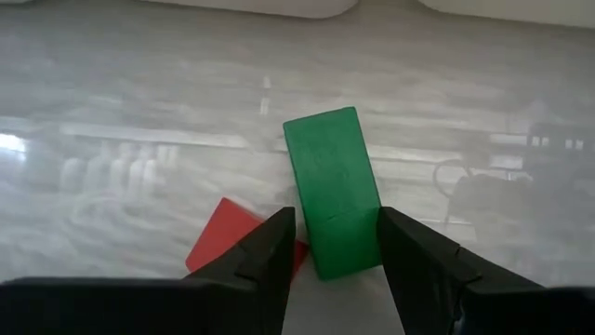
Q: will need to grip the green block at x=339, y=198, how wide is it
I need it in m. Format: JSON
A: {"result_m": 0.027}
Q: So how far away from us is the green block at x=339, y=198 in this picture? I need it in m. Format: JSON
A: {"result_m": 0.107}
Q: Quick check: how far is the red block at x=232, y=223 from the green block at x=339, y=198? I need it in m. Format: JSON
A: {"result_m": 0.044}
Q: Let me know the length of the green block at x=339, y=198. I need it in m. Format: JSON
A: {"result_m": 0.057}
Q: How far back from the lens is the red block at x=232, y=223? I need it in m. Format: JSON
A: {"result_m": 0.119}
